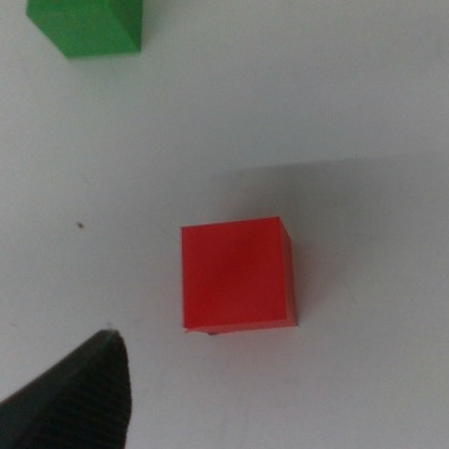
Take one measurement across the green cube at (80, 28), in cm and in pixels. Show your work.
Physical size ~ 6.0 cm
Opposite edges: (39, 28), (140, 28)
Size in pixels = 140 - 39 = 101 px
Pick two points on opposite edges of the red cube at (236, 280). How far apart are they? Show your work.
Physical size ~ 5.0 cm
Opposite edges: (231, 222), (241, 329)
Size in pixels = sqrt((241 - 231)**2 + (329 - 222)**2) = 107 px
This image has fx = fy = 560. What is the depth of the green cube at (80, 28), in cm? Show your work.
Depth = focal length * physical size / size in pixels = 560 * 6.0 / 101 = 33.3 cm
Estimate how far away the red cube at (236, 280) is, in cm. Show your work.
Depth = focal length * physical size / size in pixels = 560 * 5.0 / 107 = 26.2 cm
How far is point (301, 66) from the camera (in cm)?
34.9
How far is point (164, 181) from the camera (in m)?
0.342
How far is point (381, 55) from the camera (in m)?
0.343
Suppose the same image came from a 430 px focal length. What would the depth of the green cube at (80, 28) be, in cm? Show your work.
Depth = focal length * physical size / size in pixels = 430 * 6.0 / 101 = 25.5 cm
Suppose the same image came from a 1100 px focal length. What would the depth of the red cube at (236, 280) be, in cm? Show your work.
Depth = focal length * physical size / size in pixels = 1100 * 5.0 / 107 = 51.4 cm
